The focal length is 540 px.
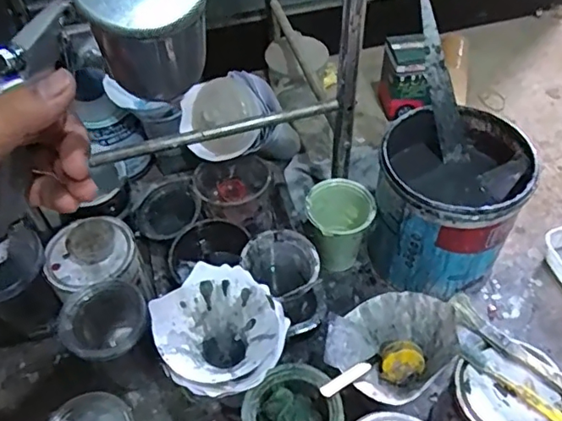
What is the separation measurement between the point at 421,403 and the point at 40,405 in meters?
0.46

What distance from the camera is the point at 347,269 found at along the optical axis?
749mm

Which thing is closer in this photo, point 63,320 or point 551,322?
point 63,320

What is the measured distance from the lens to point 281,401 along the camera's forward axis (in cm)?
51.3

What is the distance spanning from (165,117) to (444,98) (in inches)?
14.62

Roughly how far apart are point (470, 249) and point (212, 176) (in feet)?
1.22

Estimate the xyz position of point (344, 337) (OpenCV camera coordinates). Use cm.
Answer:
(6.6, 13.3, 55.8)

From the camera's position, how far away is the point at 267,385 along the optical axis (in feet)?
1.66

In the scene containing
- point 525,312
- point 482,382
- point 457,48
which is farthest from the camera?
point 457,48

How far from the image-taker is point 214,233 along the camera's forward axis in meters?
0.71

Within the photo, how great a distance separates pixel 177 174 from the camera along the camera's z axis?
830 mm

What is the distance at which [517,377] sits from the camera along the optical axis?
528 mm

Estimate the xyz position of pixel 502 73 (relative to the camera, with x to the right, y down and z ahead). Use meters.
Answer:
(0.408, -0.253, 0.983)

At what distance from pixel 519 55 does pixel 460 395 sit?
0.73 m

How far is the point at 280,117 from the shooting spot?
0.63m

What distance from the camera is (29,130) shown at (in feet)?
0.83

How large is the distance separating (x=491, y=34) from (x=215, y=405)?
84.1 centimetres

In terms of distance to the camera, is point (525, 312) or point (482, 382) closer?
point (482, 382)

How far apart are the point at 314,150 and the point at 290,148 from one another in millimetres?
73

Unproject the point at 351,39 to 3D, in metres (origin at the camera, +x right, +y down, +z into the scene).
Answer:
(0.074, -0.180, 0.561)

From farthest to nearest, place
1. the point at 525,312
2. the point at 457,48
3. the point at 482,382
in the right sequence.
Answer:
the point at 457,48 > the point at 525,312 > the point at 482,382

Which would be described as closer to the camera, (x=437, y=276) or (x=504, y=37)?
(x=437, y=276)

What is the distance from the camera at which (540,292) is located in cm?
71.6
